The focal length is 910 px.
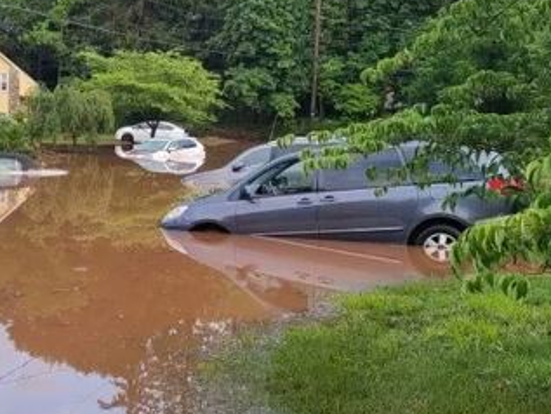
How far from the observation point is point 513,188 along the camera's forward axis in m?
3.71

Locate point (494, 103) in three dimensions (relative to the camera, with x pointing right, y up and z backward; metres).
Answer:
(1.16, 0.56, -5.07)

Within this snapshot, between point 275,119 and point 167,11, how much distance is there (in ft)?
32.8

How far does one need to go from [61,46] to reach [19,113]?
16776mm

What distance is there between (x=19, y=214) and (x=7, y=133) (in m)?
17.5

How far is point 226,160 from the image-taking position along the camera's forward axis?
3542 cm

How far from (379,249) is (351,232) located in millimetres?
496

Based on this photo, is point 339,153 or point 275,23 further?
point 275,23

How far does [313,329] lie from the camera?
7.74m

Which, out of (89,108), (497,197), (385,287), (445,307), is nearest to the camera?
(497,197)

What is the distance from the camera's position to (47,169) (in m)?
27.5

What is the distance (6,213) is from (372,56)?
123ft

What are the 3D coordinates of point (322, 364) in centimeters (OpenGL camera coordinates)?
(31, -109, -649)

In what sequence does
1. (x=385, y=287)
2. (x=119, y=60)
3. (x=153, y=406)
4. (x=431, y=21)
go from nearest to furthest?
(x=431, y=21), (x=153, y=406), (x=385, y=287), (x=119, y=60)

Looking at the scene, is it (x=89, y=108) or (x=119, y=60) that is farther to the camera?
(x=119, y=60)

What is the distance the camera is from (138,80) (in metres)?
43.0

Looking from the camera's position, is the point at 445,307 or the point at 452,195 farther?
the point at 445,307

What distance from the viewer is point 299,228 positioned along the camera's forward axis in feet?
43.8

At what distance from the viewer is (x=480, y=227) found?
240 cm

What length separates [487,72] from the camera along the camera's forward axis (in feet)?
15.8

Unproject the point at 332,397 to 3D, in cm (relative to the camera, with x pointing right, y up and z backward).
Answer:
(34, -117, -576)

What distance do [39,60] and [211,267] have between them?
169 ft

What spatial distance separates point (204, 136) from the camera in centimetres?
5168
